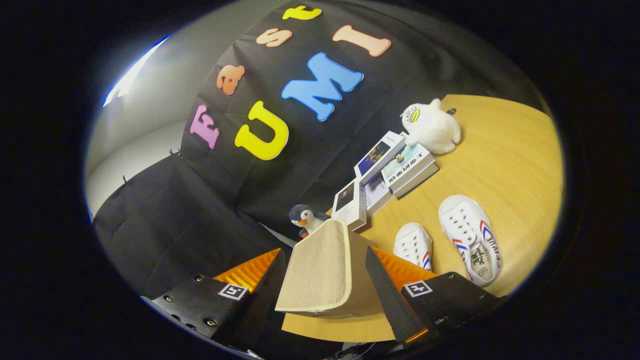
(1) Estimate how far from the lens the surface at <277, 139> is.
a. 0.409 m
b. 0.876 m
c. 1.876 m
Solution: b
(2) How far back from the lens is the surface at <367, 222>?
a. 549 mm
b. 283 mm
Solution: a
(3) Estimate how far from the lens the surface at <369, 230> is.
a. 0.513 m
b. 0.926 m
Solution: a
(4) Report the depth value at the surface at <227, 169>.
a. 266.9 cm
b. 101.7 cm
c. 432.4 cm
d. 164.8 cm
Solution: b
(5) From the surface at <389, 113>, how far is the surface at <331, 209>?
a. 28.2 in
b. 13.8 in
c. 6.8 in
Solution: a
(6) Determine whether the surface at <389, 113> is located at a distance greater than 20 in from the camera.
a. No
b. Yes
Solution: b
